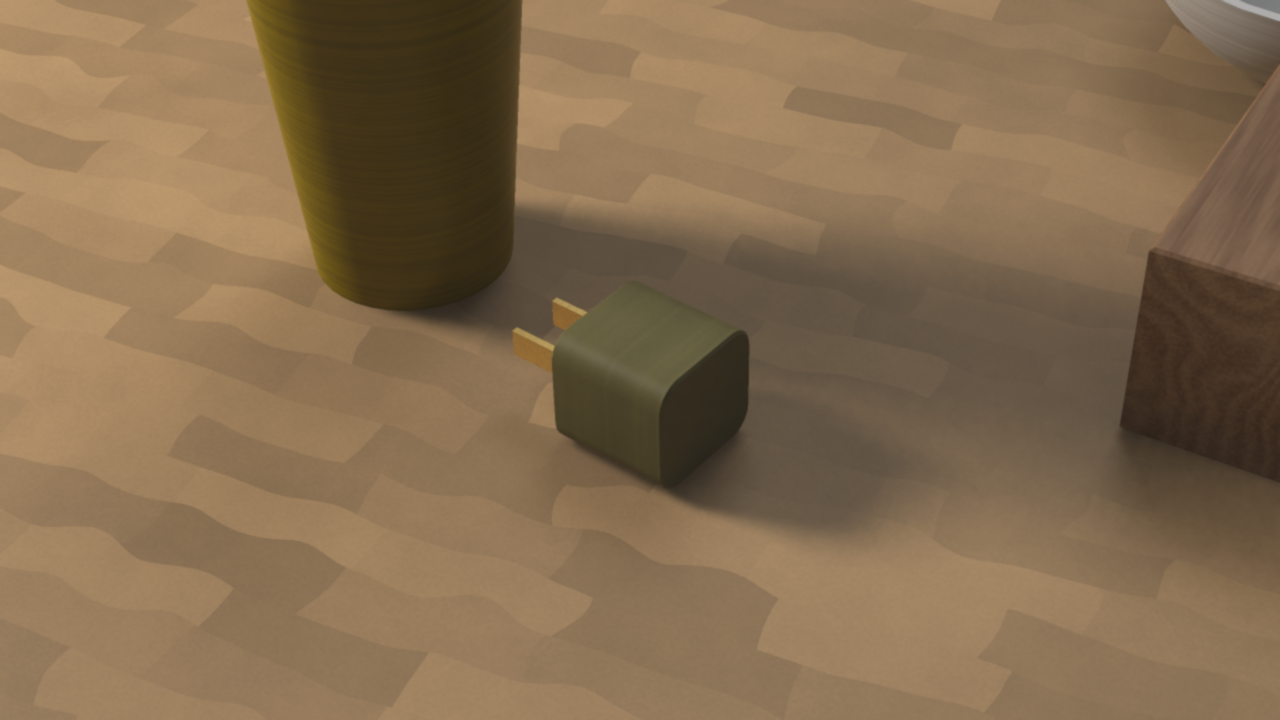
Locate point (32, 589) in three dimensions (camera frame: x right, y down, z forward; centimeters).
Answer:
(-11.7, 4.4, 39.5)

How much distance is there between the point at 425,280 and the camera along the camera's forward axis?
1.491 feet

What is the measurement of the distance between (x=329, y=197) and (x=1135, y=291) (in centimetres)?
18.0

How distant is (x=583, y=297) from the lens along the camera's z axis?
0.46m

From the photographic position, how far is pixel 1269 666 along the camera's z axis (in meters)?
0.37

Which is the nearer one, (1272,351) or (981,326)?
(1272,351)

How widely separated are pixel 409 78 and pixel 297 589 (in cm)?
10.5

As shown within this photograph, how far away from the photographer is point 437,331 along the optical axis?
45.4cm

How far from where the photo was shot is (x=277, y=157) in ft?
1.67

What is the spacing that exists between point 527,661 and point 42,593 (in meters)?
0.10

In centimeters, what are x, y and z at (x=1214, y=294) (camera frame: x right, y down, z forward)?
(11.0, -1.3, 39.3)

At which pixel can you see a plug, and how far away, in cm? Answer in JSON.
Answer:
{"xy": [645, 380], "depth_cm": 39.8}

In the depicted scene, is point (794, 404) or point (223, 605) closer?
point (223, 605)

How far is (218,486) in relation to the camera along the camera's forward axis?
0.42m

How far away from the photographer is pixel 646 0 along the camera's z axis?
56.7 centimetres

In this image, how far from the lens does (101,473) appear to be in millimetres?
420

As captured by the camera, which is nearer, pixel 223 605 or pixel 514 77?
pixel 223 605

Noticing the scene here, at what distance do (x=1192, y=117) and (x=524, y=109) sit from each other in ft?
0.55
